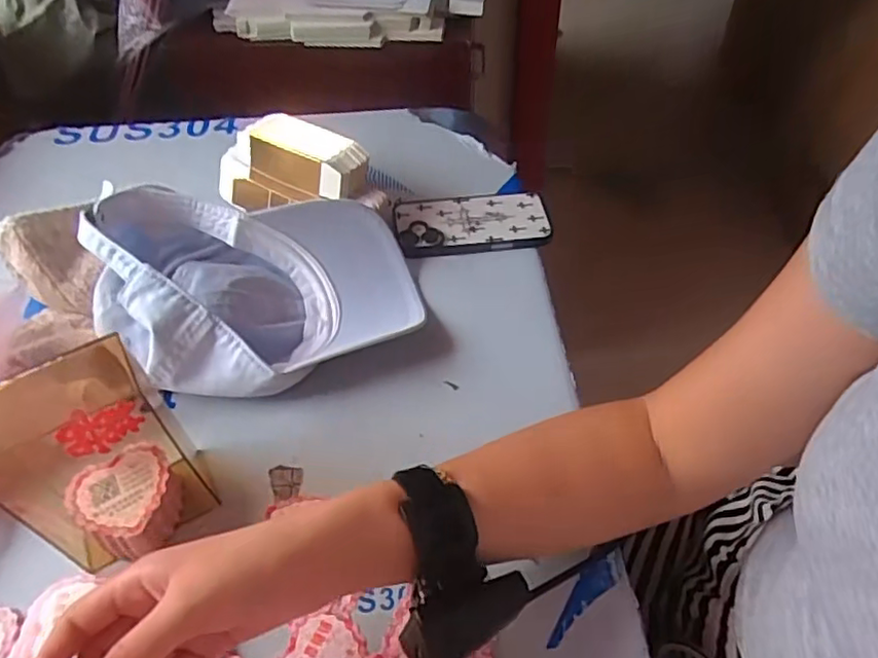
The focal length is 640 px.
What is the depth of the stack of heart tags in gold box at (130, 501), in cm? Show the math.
Edge pixels: (84, 530), (176, 475)
Actual size across the line of sight ≈ 7.0 cm
Size in pixels = √((176 - 84)² + (530 - 475)²) = 107 px
Depth = focal length · actual size / size in pixels = 640 · 7.0 / 107 = 41.9 cm
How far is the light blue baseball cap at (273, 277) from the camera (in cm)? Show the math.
Edge pixels: (95, 284), (426, 311)
Actual size across the line of sight ≈ 26.7 cm
Size in pixels = √((426 - 95)² + (311 - 284)²) = 332 px
Depth = focal length · actual size / size in pixels = 640 · 26.7 / 332 = 51.5 cm
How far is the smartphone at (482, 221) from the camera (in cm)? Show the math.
Edge pixels: (393, 230), (550, 220)
Actual size across the line of sight ≈ 15.0 cm
Size in pixels = √((550 - 393)² + (230 - 220)²) = 157 px
Depth = focal length · actual size / size in pixels = 640 · 15.0 / 157 = 61.1 cm
